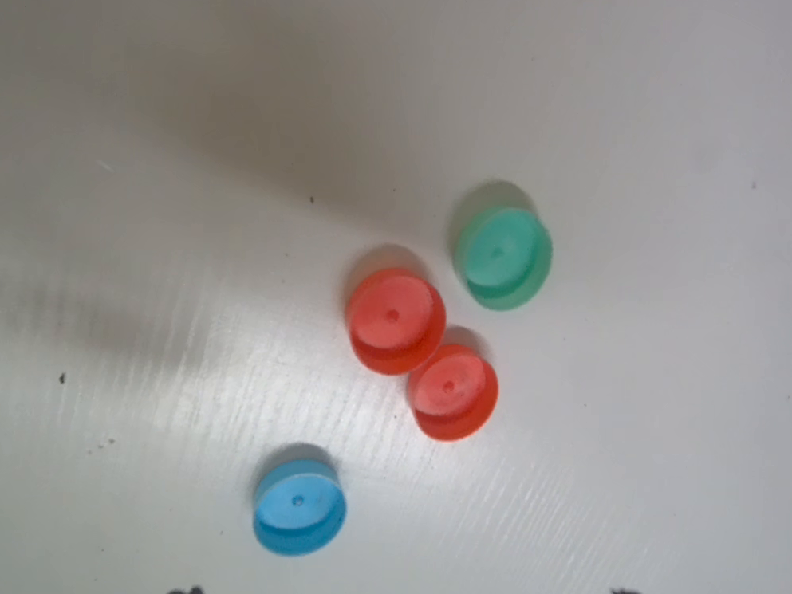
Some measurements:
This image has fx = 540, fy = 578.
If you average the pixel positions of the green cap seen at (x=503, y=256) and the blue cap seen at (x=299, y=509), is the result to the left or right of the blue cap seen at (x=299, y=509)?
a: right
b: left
a: right
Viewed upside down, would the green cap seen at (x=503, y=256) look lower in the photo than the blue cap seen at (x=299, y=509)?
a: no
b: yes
b: yes
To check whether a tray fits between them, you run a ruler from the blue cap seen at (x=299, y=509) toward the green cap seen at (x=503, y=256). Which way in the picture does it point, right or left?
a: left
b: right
b: right
